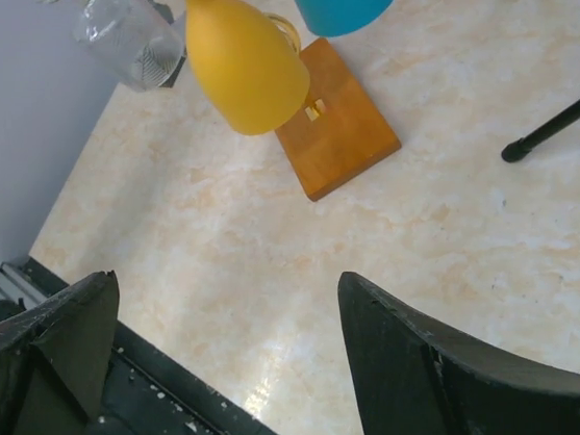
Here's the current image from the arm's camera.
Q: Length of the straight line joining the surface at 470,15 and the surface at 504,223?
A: 264 mm
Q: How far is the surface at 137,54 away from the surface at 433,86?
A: 340 mm
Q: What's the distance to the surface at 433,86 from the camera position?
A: 539 mm
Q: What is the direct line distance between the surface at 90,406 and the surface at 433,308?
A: 389 mm
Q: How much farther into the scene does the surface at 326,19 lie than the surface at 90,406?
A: 253 mm
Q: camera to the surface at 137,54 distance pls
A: 365 mm
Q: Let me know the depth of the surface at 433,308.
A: 451 mm
